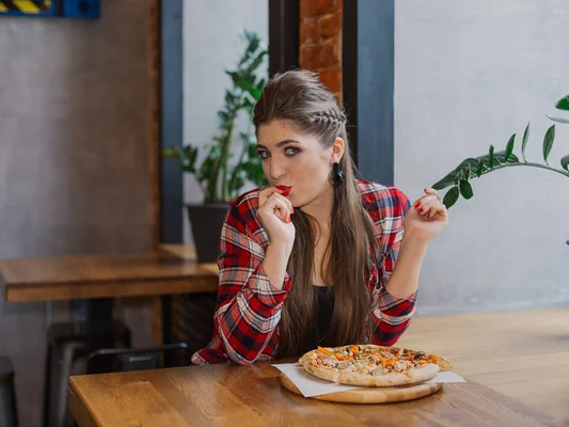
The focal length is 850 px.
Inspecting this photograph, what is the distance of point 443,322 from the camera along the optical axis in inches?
93.0

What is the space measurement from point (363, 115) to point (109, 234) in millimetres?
2417

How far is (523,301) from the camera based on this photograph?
2571mm

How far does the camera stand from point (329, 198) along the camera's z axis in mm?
2052

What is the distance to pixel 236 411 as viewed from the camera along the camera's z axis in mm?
1374

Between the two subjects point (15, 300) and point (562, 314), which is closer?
point (562, 314)

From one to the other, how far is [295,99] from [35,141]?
272 cm

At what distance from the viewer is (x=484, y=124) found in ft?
8.25

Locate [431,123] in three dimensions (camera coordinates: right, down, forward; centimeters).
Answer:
(43, -26, 246)

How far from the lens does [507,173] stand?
2.53m

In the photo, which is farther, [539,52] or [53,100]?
[53,100]

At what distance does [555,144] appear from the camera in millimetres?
2537

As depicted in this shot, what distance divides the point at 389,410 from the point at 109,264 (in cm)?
235

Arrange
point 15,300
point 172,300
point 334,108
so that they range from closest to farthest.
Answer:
1. point 334,108
2. point 15,300
3. point 172,300

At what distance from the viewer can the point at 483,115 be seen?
98.9 inches

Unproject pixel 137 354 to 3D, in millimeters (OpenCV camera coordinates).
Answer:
(-510, 489, 2935)

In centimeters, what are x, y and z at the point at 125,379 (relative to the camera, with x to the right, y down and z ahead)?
(-30, 31, 158)

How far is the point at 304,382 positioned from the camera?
148 cm

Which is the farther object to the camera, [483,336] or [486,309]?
[486,309]

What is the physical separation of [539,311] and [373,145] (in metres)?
0.73

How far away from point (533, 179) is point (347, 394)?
138 centimetres

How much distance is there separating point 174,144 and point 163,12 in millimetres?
649

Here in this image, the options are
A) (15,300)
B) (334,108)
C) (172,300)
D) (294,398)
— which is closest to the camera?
(294,398)
